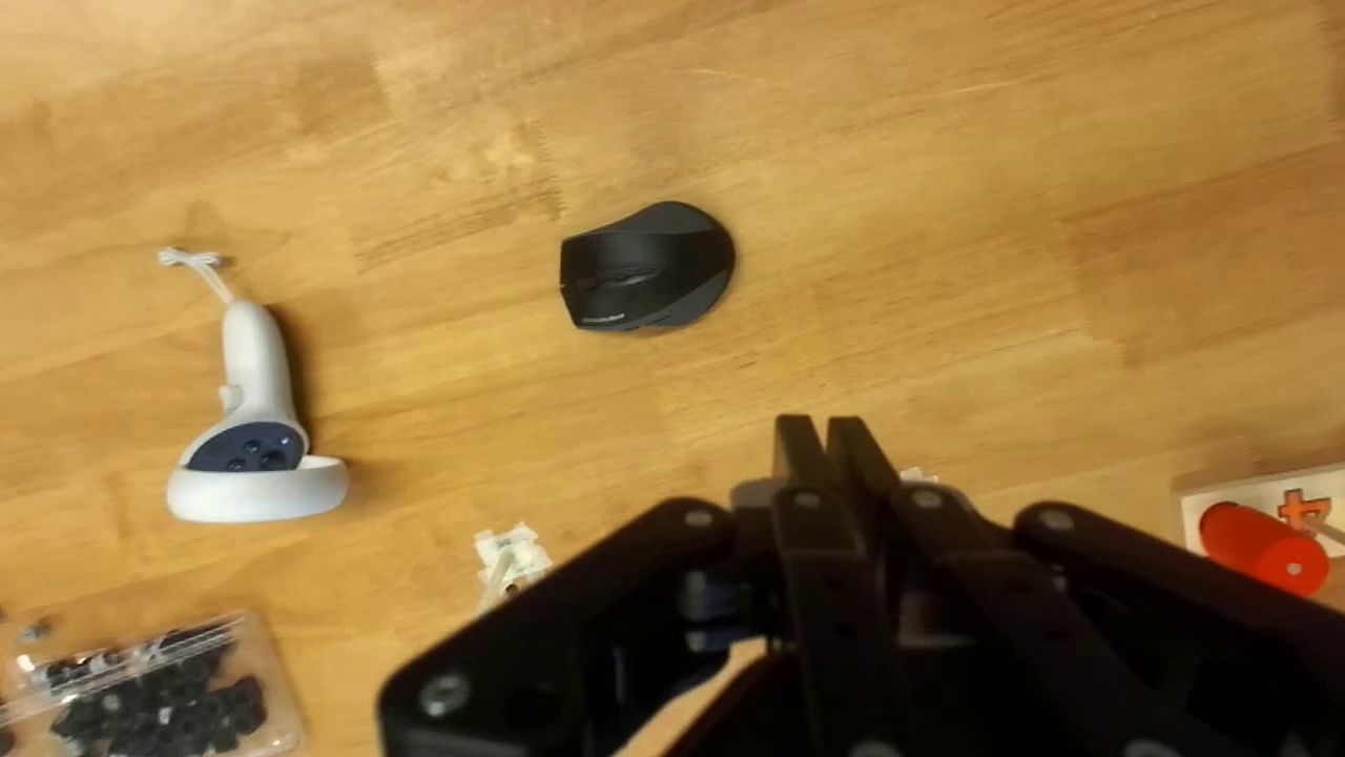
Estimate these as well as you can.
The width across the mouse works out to 68 mm.
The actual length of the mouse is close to 104 mm.
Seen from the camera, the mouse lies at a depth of 431 mm.
